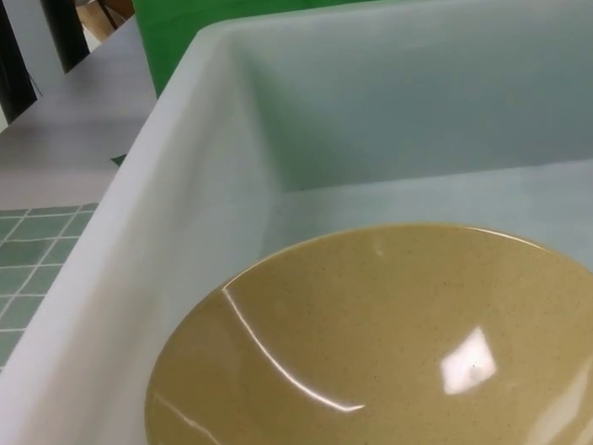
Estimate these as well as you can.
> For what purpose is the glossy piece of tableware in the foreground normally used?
It is normally used for holding or serving food.
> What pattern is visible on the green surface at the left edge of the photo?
The green surface has a grid pattern of pale lines, resembling tiles.
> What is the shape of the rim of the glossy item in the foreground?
The rim is rounded, with a smooth curved edge.
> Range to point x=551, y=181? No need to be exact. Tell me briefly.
621 mm or so.
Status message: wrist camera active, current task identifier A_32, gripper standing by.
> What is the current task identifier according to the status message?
The current task identifier is A_32.
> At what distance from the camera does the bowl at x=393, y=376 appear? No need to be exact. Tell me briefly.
Approximately 406 mm.
